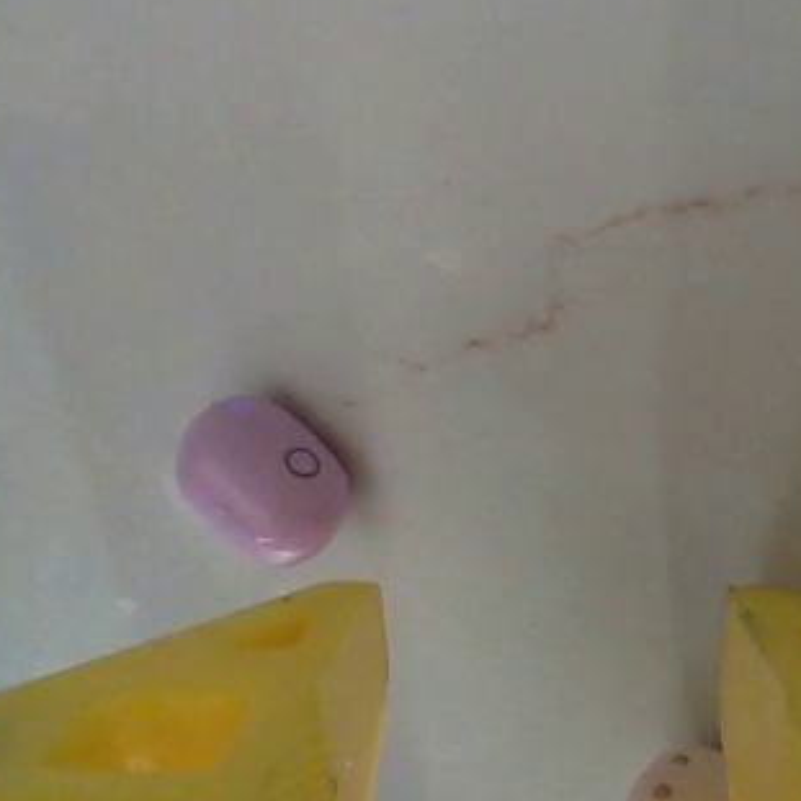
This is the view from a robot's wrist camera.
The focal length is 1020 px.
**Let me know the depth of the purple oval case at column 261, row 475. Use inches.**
The camera is 4.4 in from the purple oval case at column 261, row 475.

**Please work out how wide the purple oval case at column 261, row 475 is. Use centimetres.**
Something like 2.0 cm.

